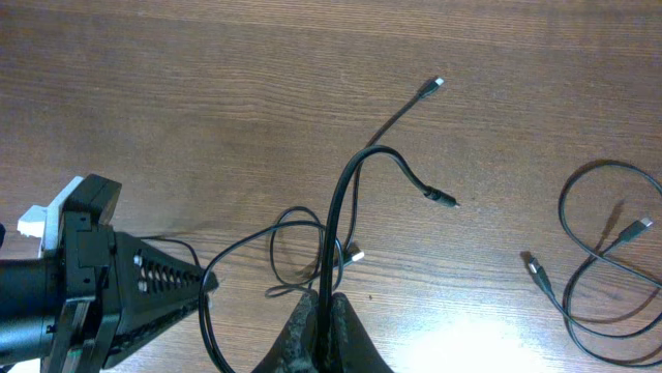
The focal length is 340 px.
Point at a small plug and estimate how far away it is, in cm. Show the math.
Position in the image: (435, 82)
Opposite edges: (419, 98), (439, 78)
Apparent size = √((439 − 419)² + (98 − 78)²) = 28 px
Physical size ≈ 3.1 cm
Distance from the camera = focal length × physical size / apparent size = 340 × 3.1 / 28 = 37.6 cm
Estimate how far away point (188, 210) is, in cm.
37.7
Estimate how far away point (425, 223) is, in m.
0.375
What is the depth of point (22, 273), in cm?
17.8
